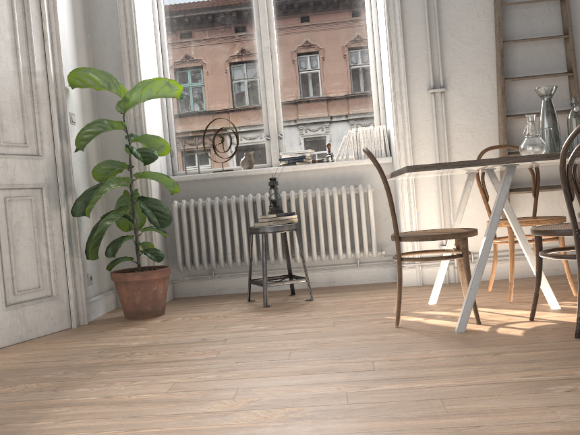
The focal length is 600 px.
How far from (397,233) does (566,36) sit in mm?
2141

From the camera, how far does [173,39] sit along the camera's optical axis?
15.9 ft

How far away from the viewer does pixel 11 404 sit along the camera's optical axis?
223cm

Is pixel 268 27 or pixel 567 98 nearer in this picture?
pixel 567 98

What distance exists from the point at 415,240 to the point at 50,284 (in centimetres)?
220

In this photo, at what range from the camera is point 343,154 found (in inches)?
179

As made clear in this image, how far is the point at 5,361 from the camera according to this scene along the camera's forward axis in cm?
295

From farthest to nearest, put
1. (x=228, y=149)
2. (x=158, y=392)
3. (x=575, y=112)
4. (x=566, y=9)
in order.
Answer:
(x=228, y=149) → (x=566, y=9) → (x=575, y=112) → (x=158, y=392)

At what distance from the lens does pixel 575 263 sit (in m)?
4.18

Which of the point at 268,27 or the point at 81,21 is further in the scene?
the point at 268,27

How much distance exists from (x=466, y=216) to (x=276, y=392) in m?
2.57

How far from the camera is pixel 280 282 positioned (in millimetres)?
3929

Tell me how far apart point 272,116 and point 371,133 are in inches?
31.9

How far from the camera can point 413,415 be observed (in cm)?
178

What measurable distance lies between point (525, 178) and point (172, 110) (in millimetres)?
2752

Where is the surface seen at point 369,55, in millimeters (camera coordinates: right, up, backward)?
(627, 1282, -4755)

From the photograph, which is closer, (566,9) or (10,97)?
(10,97)

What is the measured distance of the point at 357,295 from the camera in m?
4.04

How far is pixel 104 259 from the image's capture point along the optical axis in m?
4.32

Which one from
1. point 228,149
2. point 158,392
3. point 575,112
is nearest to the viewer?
point 158,392

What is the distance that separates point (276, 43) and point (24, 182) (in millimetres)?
2292

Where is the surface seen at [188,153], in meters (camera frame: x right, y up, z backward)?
(-0.83, 0.52, -4.88)

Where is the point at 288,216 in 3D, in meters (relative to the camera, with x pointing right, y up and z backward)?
(-0.01, 0.01, -4.06)
